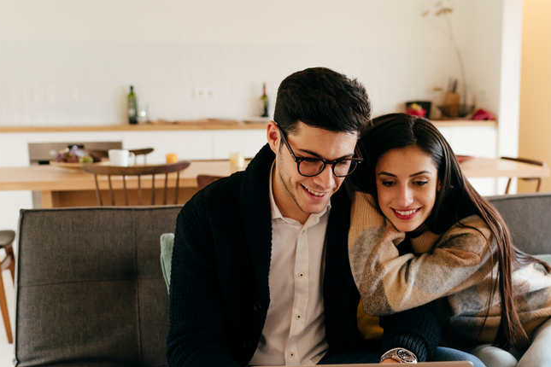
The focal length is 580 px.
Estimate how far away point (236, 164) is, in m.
2.873
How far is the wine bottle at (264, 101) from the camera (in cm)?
499.6
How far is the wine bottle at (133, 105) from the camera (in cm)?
470.3
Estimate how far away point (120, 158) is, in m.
2.742
